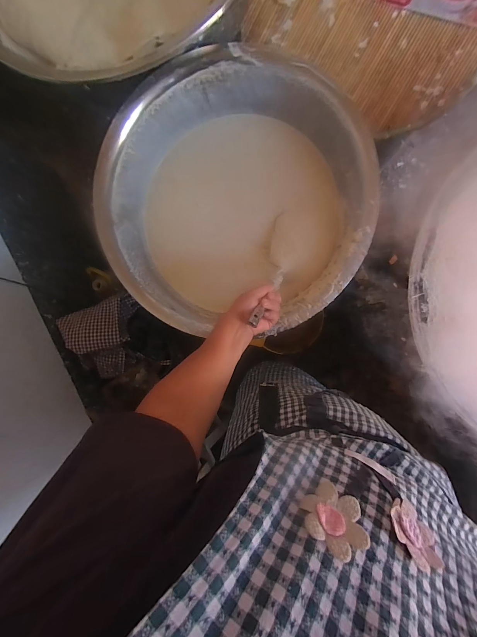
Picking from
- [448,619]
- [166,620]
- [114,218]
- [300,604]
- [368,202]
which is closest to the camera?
[166,620]

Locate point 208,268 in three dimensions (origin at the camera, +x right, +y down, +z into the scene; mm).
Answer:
(-77, -129, 694)

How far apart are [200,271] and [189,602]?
2.061 ft

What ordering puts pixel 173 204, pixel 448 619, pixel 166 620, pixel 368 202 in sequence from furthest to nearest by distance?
pixel 173 204
pixel 368 202
pixel 448 619
pixel 166 620

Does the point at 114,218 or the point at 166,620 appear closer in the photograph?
the point at 166,620

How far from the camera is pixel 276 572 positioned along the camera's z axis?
0.458ft

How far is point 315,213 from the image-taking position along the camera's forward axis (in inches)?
23.95

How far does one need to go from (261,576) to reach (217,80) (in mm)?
743

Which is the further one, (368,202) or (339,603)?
(368,202)

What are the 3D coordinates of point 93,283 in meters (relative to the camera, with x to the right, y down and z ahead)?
(-0.505, -0.121, 0.939)

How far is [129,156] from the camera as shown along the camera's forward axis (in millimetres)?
574

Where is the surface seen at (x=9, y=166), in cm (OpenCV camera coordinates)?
(-81.9, -54.2, 96.2)

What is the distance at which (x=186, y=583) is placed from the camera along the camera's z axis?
0.119 metres

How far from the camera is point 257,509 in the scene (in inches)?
6.23

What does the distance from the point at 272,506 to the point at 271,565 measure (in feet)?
0.087

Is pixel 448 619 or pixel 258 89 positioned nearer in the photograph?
pixel 448 619

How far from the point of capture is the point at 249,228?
0.674 metres

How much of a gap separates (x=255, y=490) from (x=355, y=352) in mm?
1020

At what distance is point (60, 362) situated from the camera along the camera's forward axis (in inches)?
29.77

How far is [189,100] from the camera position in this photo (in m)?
0.567

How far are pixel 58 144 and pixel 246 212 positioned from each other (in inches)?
55.12

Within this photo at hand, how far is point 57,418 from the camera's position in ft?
2.316

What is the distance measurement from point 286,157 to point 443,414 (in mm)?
595
